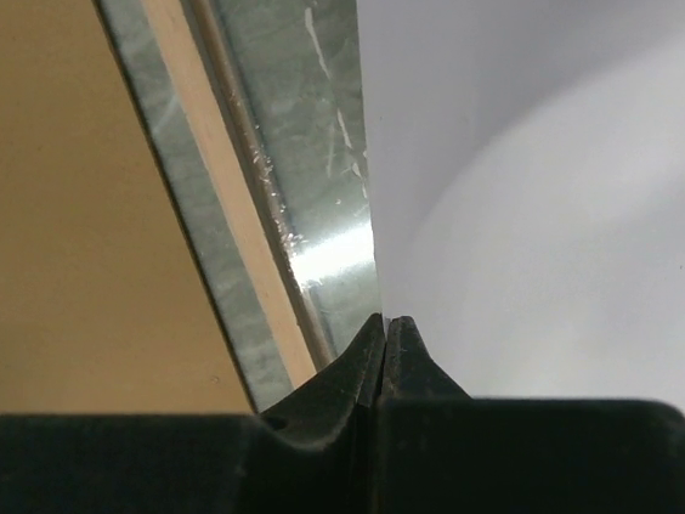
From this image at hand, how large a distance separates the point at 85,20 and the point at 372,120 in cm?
12.1

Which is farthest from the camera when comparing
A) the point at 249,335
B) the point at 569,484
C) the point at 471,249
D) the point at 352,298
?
the point at 249,335

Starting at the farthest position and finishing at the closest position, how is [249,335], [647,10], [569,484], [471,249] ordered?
[249,335], [471,249], [647,10], [569,484]

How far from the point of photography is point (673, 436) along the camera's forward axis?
30 mm

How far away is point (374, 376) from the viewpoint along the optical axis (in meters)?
0.097

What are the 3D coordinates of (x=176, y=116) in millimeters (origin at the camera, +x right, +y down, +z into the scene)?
(-72, -62, 242)

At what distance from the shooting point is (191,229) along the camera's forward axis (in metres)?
0.266

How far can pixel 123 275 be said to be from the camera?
282mm

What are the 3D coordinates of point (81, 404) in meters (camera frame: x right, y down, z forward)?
(-0.152, 0.087, 0.330)

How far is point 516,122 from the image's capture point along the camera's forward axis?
211 mm

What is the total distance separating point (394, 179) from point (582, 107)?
8.4cm

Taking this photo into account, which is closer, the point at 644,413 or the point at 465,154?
the point at 644,413

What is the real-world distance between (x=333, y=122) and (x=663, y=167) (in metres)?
0.143

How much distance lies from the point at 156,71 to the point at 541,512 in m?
0.243

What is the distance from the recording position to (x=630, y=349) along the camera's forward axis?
0.820 feet

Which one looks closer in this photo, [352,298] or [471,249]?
[471,249]

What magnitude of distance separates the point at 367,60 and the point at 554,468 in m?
0.206

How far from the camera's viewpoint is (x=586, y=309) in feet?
0.802

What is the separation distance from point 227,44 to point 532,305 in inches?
7.08

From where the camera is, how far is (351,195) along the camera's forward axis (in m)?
0.244

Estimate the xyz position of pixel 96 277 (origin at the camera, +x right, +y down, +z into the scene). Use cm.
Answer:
(-12.4, 1.1, 28.6)

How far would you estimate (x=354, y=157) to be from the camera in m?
0.236

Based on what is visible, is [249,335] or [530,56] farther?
[249,335]
